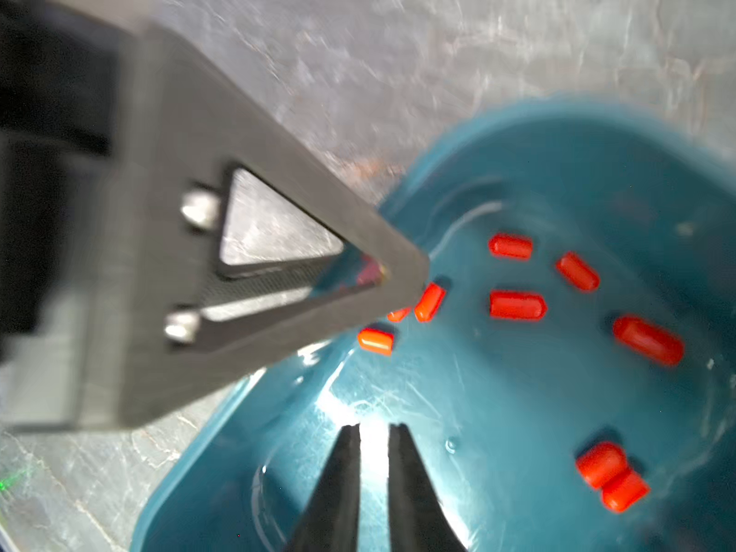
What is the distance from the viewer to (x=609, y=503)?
132 millimetres

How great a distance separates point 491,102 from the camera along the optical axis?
0.494 feet

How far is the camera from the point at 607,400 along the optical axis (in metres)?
0.136

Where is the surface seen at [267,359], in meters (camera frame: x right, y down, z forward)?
(-0.023, 0.018, 0.070)

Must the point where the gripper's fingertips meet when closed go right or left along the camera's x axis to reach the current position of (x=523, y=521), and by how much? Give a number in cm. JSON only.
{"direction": "right", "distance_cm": 7.0}

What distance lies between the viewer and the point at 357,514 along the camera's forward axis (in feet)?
0.249

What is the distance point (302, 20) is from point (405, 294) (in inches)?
6.84

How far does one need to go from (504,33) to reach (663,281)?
0.128 metres

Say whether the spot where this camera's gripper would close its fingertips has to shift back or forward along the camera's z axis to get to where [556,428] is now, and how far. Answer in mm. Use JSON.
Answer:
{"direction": "forward", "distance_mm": 44}

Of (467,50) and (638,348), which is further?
(467,50)

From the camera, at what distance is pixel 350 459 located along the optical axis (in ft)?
0.266

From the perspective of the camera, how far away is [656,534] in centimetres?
13.1

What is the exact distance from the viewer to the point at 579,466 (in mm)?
138

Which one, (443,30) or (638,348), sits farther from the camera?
(443,30)

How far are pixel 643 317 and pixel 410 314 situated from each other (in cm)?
10.0

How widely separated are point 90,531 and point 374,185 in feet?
0.927

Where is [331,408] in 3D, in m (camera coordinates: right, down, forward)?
(-0.019, 0.066, 0.167)

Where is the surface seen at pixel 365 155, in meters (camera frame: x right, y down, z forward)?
(-0.001, -0.061, 0.166)

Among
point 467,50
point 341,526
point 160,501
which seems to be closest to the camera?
point 341,526

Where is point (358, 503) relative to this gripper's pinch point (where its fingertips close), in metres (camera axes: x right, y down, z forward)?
(-0.004, 0.007, -0.013)

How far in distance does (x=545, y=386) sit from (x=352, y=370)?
9.2 centimetres

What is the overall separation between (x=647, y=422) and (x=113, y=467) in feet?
0.989

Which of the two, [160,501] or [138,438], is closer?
[160,501]

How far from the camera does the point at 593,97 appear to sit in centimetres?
14.0

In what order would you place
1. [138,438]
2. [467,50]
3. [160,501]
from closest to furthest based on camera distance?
[160,501], [467,50], [138,438]

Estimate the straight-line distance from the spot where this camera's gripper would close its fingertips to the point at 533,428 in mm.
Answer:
89

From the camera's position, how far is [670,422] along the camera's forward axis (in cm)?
13.0
